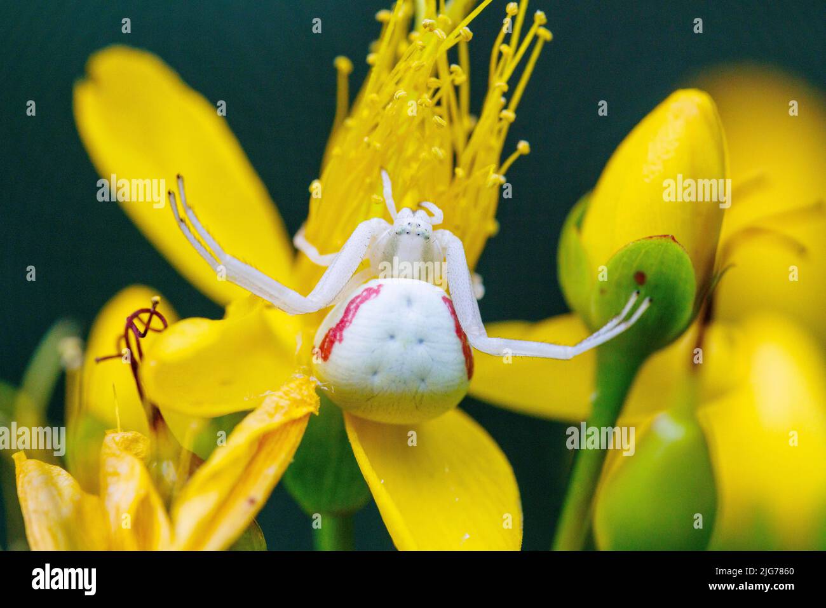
What's the distance between the surface at (229, 410) and the white crab spider located at (393, 316)? Give it in centimeters. Return JSON. Answer: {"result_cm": 0.8}
Depth estimate for the surface at (229, 410), please. Give it in centimeters. Return JSON. Answer: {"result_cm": 6.1}
How far is the white crab spider from where the picture was taken? Give it in centimeters. Return JSON. Answer: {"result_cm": 5.9}
